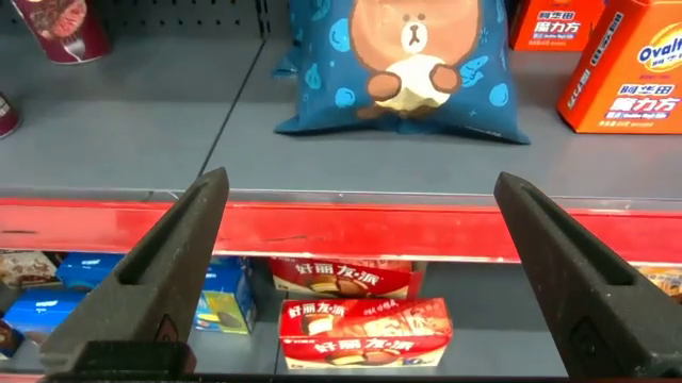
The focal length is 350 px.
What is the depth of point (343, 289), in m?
0.586
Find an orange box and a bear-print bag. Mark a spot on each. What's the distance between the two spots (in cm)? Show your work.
Orange box: pixel (621, 97), depth ~ 25.1 cm
Bear-print bag: pixel (406, 73), depth ~ 23.4 cm
Offset in the image plane ~ 15.9 cm
Depth offset = 25.1 - 23.4 = 1.7 cm
Total distance = sqrt(offset in the image plane**2 + depth offset**2) = sqrt(15.9**2 + 1.7**2) = 16.0 cm
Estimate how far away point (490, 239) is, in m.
0.228
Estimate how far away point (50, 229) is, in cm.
25.1
